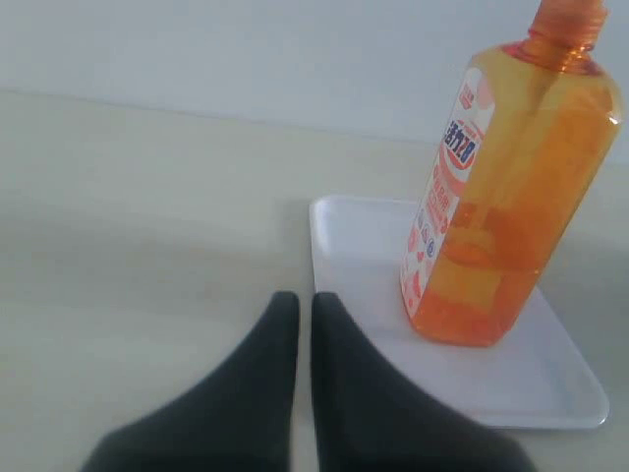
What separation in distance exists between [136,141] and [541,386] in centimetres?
48.6

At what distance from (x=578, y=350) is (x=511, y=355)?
0.059 meters

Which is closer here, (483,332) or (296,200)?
(483,332)

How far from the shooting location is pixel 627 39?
61.6cm

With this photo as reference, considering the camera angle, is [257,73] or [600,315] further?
[257,73]

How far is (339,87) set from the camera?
25.16 inches

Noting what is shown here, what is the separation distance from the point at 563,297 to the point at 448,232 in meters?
0.181

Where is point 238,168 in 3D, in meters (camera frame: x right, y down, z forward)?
(-0.085, -0.052, 0.554)

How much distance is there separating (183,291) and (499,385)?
0.242 m

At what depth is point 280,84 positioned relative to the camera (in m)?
0.634

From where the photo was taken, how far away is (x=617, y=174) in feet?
2.230

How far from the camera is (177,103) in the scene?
0.645 meters

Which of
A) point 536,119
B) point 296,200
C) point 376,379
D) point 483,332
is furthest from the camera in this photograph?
point 296,200

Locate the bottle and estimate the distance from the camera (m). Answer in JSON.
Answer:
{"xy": [511, 186], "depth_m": 0.298}

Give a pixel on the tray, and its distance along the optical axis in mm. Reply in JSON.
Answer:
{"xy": [550, 368], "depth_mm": 359}

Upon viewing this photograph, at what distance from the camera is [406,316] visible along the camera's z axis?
386mm

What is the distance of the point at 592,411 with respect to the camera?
1.081 ft

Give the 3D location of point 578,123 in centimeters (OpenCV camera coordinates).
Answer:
(14.8, -5.1, 27.3)

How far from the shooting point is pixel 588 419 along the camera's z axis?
32.3 centimetres
